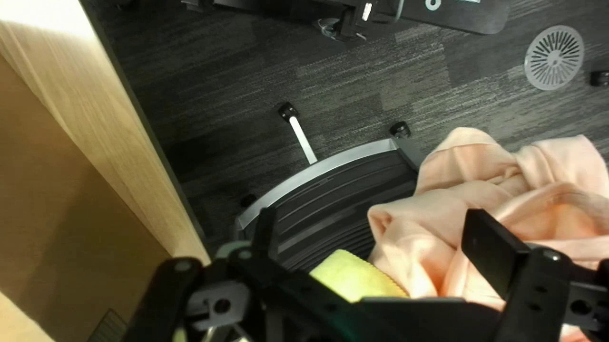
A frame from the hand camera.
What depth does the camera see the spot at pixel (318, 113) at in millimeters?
1319mm.
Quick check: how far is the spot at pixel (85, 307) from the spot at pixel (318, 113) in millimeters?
Close to 1032mm.
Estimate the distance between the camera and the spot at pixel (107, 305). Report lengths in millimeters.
Approximately 441mm.
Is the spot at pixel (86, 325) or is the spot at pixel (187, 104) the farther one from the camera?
The farther one is the spot at pixel (187, 104).
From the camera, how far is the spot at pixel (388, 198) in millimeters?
Its depth is about 697mm.
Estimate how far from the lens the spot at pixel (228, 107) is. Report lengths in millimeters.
Around 1291mm.
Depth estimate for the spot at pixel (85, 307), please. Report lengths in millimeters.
Depth: 410mm.
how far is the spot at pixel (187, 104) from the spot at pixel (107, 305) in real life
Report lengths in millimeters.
Best guess: 957mm.
